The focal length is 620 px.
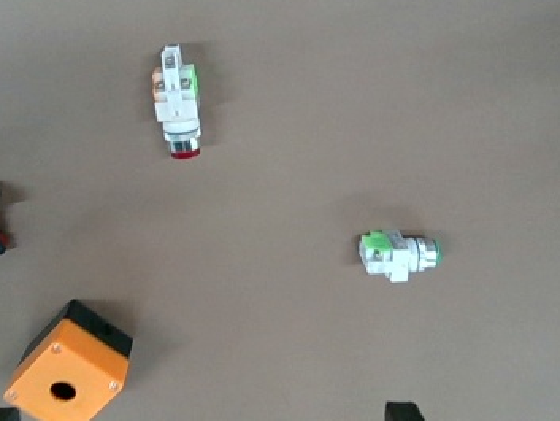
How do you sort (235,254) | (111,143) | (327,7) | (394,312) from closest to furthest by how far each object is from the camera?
(327,7) < (111,143) < (235,254) < (394,312)

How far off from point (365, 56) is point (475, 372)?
0.335m

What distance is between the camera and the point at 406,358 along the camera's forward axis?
60.3 centimetres

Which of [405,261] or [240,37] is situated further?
[405,261]

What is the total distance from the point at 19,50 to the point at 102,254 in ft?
0.603

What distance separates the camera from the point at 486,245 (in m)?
0.555

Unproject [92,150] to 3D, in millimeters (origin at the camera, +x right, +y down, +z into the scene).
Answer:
(-151, -49, 488)

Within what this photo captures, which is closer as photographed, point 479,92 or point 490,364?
point 479,92

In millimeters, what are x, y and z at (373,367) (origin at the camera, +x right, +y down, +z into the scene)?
(90, 151, 605)

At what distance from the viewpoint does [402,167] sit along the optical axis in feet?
1.694

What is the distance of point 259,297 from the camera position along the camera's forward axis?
561 millimetres

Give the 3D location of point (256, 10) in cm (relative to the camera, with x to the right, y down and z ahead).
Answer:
(-1.8, -14.9, 45.2)

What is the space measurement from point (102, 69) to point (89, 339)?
23.0 cm

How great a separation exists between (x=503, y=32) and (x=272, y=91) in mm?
183

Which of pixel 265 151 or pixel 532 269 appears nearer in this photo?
pixel 265 151

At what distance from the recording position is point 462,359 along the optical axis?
1.997ft

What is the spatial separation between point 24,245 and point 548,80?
0.454 metres

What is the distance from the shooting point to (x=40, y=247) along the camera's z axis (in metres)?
0.521

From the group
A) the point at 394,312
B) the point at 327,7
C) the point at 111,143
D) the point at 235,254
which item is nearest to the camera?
the point at 327,7

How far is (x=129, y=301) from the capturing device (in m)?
0.552

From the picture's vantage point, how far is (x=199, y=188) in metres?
0.510

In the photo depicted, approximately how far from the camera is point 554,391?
2.081ft

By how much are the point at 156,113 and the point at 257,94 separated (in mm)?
82
